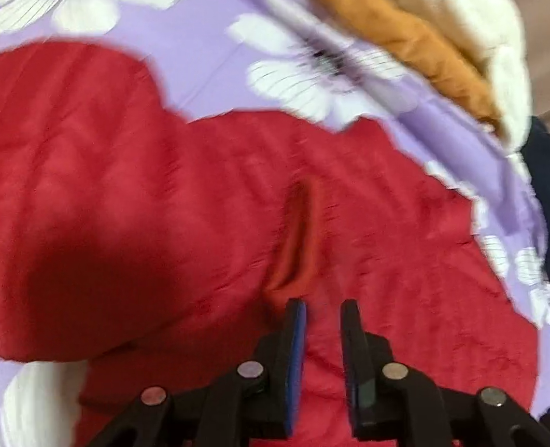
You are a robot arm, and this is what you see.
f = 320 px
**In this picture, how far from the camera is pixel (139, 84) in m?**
0.149

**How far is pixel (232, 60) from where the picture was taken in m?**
0.272

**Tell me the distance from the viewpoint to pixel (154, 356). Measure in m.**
0.129

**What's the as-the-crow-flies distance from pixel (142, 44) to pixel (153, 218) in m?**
0.183

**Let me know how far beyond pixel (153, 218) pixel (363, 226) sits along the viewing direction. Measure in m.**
0.091

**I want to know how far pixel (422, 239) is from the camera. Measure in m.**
0.279

